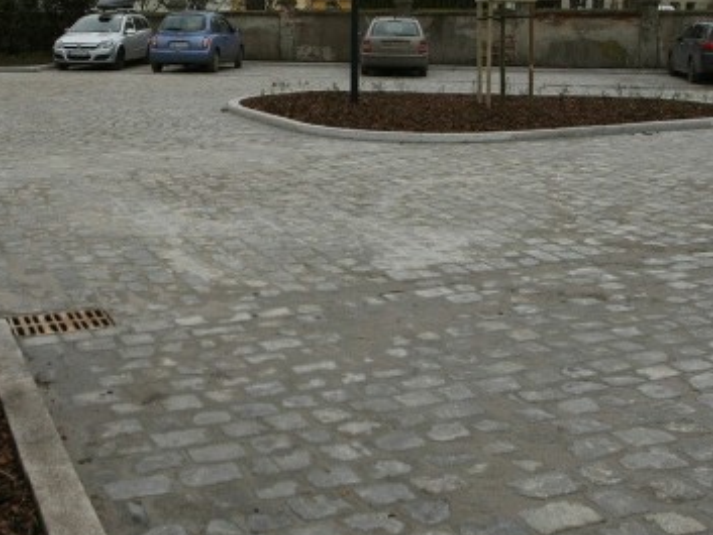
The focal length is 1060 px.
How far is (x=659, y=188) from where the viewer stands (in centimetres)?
1134

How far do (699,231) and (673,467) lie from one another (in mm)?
5108

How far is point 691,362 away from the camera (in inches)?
232

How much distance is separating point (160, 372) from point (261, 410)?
2.46ft

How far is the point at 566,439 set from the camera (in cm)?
479

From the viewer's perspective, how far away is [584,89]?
24.9 meters

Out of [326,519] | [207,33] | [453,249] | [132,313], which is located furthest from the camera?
[207,33]

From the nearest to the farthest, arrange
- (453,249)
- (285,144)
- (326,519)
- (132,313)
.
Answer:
1. (326,519)
2. (132,313)
3. (453,249)
4. (285,144)

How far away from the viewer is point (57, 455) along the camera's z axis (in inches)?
164

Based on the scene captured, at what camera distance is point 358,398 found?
5190mm

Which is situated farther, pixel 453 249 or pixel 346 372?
pixel 453 249

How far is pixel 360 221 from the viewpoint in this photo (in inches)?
370

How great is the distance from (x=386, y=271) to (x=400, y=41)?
2210cm

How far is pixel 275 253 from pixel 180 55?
77.8 ft

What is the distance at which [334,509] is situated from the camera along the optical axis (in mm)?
4049

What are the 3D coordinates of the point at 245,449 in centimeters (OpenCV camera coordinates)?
(-48, 76, 456)

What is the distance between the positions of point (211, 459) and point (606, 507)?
155 centimetres

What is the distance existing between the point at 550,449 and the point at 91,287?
358cm

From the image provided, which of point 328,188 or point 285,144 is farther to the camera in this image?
point 285,144

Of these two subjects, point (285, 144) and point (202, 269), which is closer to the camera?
point (202, 269)

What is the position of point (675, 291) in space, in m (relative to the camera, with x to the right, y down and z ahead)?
(2.08, 0.14, 7.35)

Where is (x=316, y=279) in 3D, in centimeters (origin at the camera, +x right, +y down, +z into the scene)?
(-29, 8, 743)

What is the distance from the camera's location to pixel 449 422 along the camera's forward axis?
492cm
